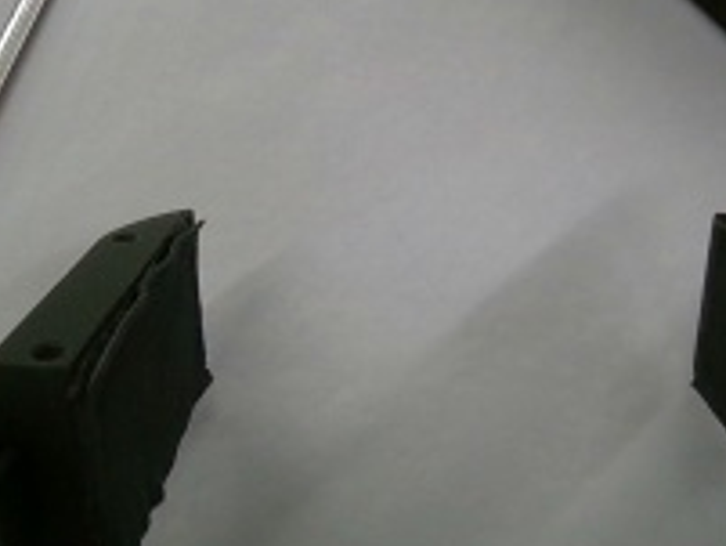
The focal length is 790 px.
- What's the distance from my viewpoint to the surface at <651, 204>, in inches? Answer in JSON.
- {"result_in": 4.9}
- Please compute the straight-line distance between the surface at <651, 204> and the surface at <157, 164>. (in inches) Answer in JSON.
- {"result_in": 3.2}
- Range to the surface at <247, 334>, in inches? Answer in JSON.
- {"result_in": 4.7}
